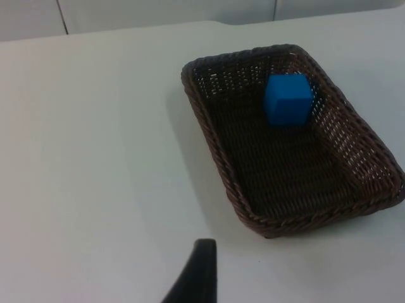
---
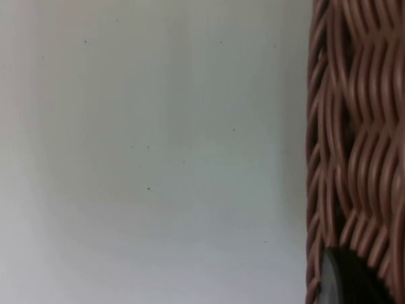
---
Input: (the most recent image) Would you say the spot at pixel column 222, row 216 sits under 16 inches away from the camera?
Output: Yes
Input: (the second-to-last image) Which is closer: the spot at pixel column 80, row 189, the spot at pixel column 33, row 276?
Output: The spot at pixel column 33, row 276
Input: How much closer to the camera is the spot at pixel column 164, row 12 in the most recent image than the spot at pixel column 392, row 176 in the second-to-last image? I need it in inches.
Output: 7.1 inches
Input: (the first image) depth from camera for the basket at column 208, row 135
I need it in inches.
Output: Roughly 17.8 inches
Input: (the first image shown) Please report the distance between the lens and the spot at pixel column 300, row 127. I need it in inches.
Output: Roughly 21.4 inches
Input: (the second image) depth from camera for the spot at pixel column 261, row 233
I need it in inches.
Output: Roughly 11.4 inches
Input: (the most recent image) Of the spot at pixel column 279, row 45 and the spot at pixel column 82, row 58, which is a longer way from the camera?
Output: The spot at pixel column 279, row 45
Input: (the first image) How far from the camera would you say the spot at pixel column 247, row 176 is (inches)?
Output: Roughly 19.3 inches
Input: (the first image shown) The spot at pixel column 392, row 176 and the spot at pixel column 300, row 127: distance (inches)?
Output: Roughly 6.0 inches
